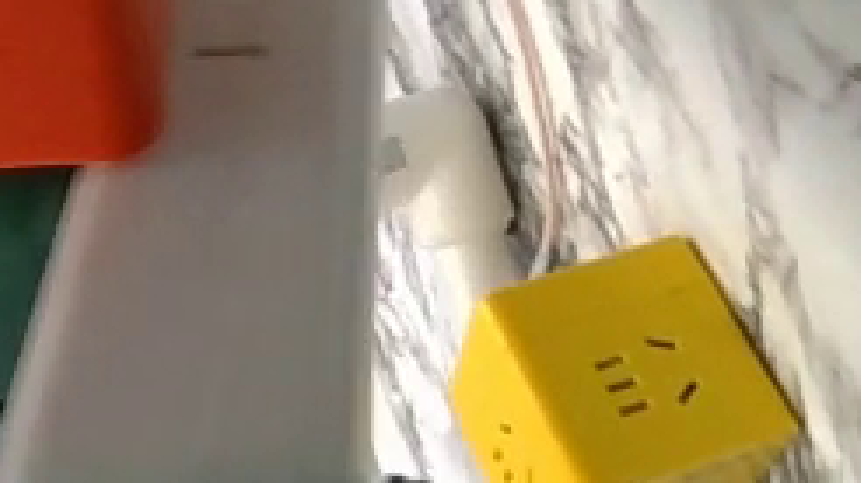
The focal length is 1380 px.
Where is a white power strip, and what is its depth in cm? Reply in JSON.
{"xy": [180, 470], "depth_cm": 11.1}
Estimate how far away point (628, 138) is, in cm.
36.4
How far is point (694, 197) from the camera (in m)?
0.341
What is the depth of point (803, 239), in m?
0.301
